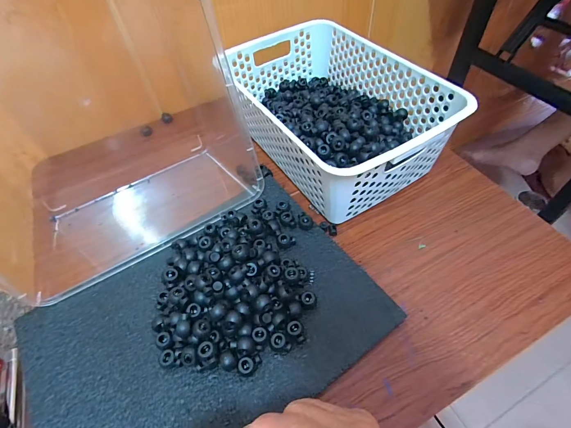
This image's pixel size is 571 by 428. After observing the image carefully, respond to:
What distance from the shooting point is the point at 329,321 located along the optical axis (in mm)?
320

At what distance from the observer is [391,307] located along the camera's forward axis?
325mm

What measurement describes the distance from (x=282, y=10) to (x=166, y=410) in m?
0.596

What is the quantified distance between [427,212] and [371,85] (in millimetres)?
209

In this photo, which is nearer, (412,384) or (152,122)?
(412,384)

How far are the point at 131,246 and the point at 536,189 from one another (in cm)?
117.2

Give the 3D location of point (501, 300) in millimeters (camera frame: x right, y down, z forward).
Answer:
(228, 92, 331)

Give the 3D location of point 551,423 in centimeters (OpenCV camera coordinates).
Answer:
(80.2, 63.3, 95.0)

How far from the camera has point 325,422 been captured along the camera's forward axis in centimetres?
19.3

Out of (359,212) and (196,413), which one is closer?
(196,413)

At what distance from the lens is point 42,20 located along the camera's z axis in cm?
40.7

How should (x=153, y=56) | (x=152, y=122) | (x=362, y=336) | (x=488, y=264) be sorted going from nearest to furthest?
(x=362, y=336), (x=488, y=264), (x=153, y=56), (x=152, y=122)

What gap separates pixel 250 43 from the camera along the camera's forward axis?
47.2 centimetres

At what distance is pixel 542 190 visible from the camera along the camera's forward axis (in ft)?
3.223

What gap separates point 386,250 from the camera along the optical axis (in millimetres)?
374

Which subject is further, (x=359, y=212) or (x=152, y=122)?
(x=152, y=122)

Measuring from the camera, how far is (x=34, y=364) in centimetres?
31.2

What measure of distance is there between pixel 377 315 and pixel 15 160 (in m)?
0.587

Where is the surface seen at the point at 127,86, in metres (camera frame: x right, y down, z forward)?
(-0.259, -0.210, 0.517)

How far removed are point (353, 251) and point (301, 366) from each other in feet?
0.470

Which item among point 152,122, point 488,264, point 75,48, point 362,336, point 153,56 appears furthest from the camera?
point 152,122

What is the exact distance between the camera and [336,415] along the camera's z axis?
200 millimetres

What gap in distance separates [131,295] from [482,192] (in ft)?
1.479
